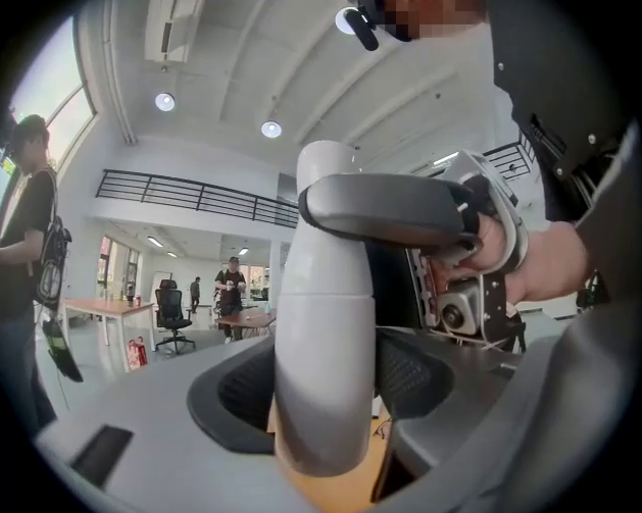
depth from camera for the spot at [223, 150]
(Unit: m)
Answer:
5.056 m
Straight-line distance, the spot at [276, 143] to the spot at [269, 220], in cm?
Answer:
396.2 cm
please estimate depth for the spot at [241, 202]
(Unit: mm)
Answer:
5544 mm
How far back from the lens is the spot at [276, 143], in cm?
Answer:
628.0 cm
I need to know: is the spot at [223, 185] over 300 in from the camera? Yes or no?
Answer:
no
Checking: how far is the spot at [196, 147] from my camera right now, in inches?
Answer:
172.1 in
